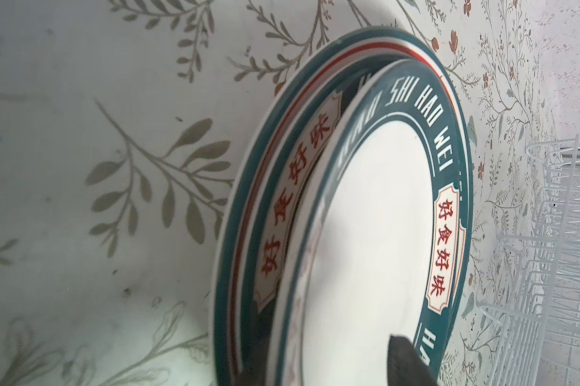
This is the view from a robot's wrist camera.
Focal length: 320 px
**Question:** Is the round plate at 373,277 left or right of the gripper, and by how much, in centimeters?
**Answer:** right 2.1 centimeters

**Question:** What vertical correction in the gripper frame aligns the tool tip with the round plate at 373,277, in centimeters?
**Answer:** down 3.2 centimeters

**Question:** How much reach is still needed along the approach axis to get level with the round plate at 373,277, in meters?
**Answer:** roughly 0.063 meters

